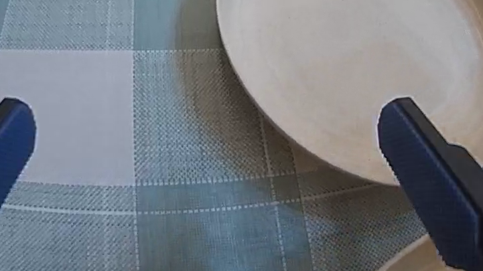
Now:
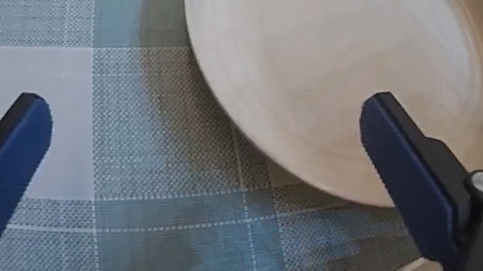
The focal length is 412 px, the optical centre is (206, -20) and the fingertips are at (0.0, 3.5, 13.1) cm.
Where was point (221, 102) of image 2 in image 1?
[252, 97]
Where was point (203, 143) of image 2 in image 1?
[233, 134]
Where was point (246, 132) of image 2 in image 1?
[273, 119]
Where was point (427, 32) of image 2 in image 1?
[440, 34]
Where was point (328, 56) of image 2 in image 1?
[348, 56]
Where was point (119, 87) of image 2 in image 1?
[158, 85]
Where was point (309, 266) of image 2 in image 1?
[332, 246]
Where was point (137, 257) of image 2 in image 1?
[173, 237]
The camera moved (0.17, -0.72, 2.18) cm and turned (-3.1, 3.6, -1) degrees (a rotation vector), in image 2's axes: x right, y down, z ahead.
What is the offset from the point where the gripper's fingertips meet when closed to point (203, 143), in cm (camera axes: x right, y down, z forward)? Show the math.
Match in image 1: (233, 134)
Lens distortion: small
Without the rotation = (233, 134) rotated by (3.1, -3.6, 1) degrees = (204, 109)
Shift in y = 109 - 143 = -34 px
Pixels from centre = 109 - (-20) = 129 px
Depth = (focal length × move down - pixels from centre × move ahead) / shift = (412 × (-0.72) - 129 × 2.18) / (-34) = (-296.64 - 281.22) / (-34) = -577.86 / (-34) = 17.0 cm
Right of the camera ≈ -0.2 cm
Down from the camera ≈ 7.1 cm
From the fingertips = (right, down, depth) - fingertips = (-0.2, 7.1, 17.0) - (0.0, 3.5, 13.1) = (-0.2, 3.6, 3.9) cm
Between the fingers? no
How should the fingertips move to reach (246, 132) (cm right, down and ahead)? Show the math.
Match in image 1: (273, 119)
Lens distortion: small
Without the rotation = (273, 119) rotated by (3.1, -3.6, 1) degrees = (244, 94)
Shift in y = 94 - 132 = -38 px
Pixels from centre = 94 - (-20) = 114 px
Depth = (focal length × move down - pixels from centre × move ahead) / shift = (412 × (-0.72) - 114 × 2.18) / (-38) = (-296.64 - 248.52) / (-38) = -545.16 / (-38) = 14.3 cm
Right of the camera ≈ 1.4 cm
Down from the camera ≈ 5.6 cm
From the fingertips = (right, down, depth) - fingertips = (1.4, 5.6, 14.3) - (0.0, 3.5, 13.1) = (1.4, 2.1, 1.2) cm
Between the fingers? no
